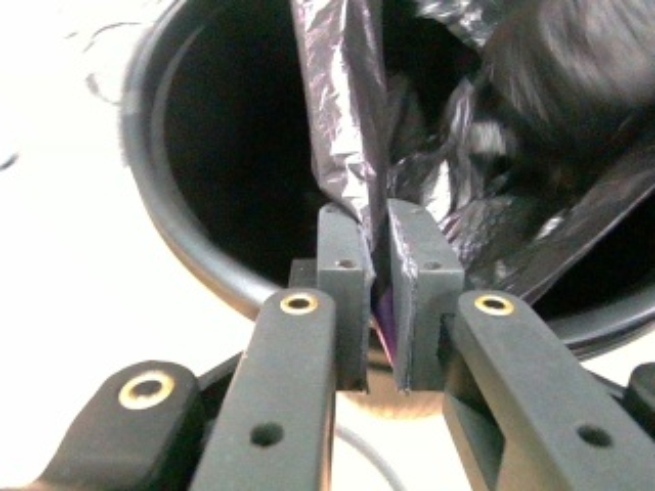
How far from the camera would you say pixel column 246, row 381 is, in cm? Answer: 6
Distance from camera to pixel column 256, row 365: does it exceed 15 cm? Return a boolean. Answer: False
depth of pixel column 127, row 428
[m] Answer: 0.06
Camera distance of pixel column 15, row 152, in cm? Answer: 143
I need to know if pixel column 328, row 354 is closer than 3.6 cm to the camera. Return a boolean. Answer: False
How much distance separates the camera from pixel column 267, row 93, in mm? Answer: 270
